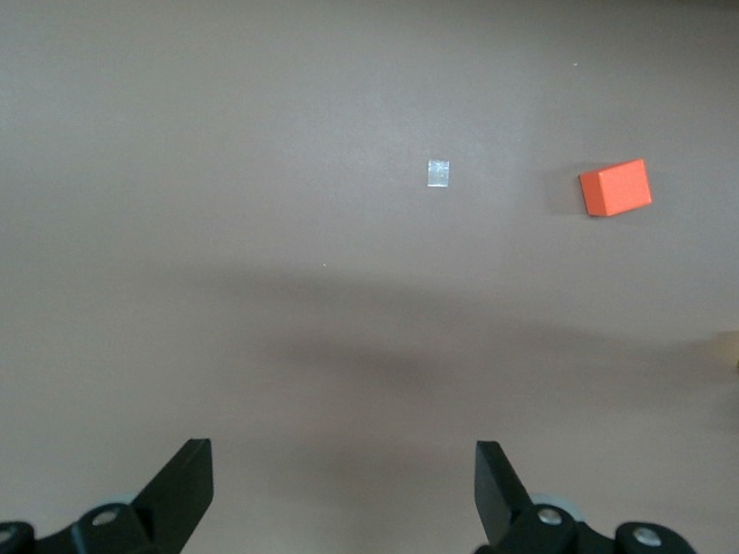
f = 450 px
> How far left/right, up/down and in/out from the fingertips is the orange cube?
right 26.7 cm; up 13.3 cm; forward 32.3 cm
